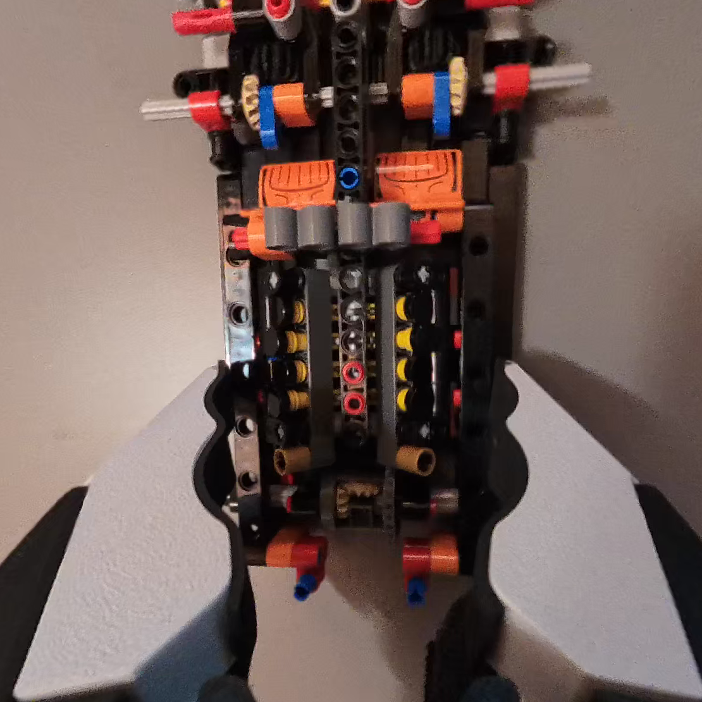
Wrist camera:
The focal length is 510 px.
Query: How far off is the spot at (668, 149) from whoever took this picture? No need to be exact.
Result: 15 centimeters
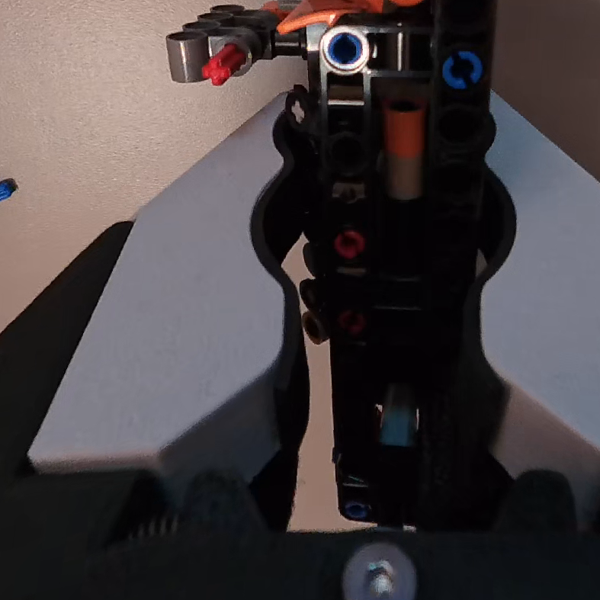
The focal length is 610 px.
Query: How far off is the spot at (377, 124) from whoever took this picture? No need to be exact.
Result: 9 centimeters
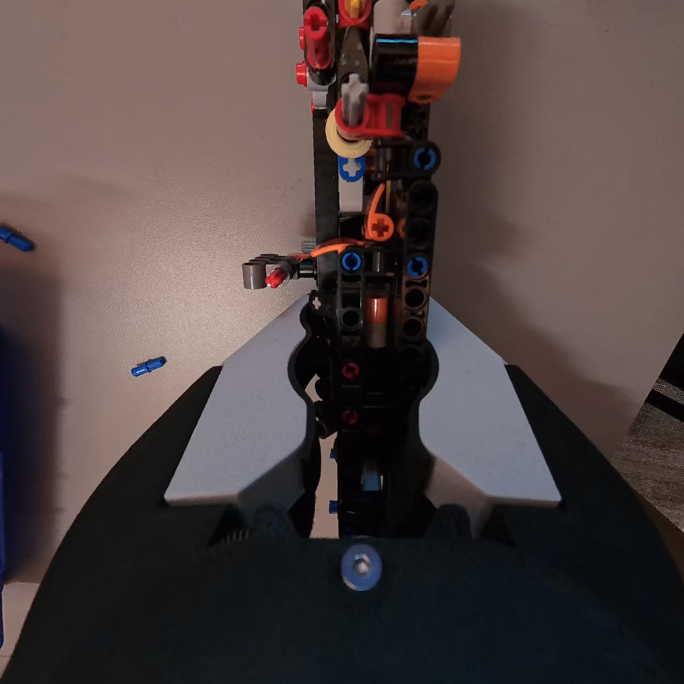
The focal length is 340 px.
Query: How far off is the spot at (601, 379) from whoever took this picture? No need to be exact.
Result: 22 centimeters
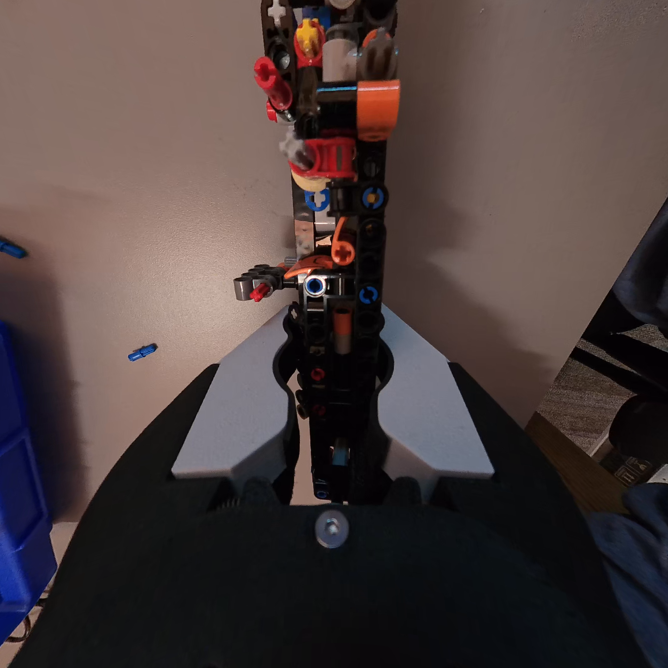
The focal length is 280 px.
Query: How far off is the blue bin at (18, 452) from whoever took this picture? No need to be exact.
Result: 16 centimeters
